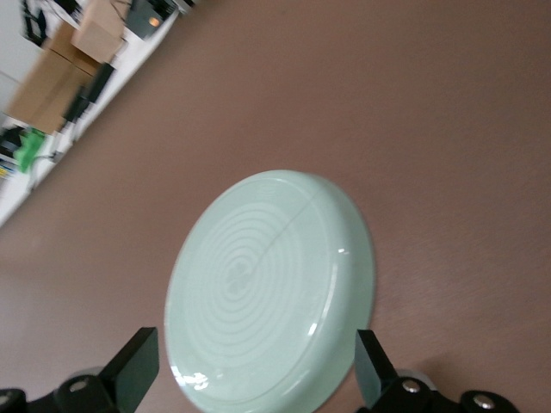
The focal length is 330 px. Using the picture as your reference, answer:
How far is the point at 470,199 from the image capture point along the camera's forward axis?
170 mm

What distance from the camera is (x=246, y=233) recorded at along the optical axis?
9.33 inches

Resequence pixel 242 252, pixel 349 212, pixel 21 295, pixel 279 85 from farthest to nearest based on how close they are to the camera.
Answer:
1. pixel 21 295
2. pixel 279 85
3. pixel 242 252
4. pixel 349 212

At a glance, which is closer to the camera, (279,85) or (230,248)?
(230,248)

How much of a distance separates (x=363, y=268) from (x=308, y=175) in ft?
0.250

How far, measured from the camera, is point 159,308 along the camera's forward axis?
0.313m

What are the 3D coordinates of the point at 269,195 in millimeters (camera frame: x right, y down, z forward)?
(-6, -10, 235)

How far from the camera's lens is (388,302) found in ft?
0.580

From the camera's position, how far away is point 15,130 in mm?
1268

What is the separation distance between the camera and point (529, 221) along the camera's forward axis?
0.150 meters

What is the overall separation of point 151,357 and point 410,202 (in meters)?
0.154

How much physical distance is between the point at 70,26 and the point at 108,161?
0.728 metres

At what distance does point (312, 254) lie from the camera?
19.3 cm

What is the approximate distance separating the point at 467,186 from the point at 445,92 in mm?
67

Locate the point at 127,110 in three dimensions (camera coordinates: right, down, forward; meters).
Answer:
(-0.282, -0.187, 0.623)

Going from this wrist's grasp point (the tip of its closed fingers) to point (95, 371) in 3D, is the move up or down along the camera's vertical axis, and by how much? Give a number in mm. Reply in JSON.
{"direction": "down", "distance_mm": 103}

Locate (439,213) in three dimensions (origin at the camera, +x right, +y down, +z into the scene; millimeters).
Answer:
(86, 2, 177)

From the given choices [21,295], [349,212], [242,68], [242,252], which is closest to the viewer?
[349,212]

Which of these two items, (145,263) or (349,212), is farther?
(145,263)

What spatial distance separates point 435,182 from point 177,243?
0.807ft

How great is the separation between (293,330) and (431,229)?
93mm

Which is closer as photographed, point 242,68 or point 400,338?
point 400,338

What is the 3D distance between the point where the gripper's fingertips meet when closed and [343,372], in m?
0.052

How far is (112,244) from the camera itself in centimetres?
43.6

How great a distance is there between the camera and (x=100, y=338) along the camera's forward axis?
0.364 metres

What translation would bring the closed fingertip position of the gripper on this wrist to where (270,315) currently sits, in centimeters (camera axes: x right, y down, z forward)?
(0.6, 0.0, 3.2)

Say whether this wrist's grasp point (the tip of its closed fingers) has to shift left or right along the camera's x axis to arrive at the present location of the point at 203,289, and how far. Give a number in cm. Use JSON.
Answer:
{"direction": "left", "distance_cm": 4.4}
